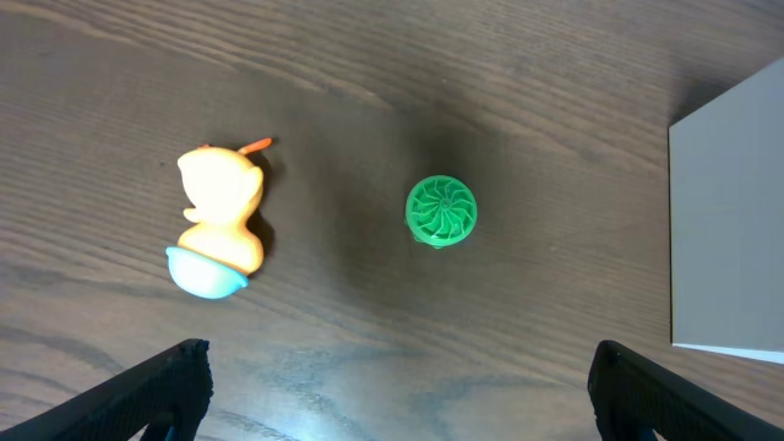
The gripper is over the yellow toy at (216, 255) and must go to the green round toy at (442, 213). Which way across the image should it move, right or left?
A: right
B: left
A
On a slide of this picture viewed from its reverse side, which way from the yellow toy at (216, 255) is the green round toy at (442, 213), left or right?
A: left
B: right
A
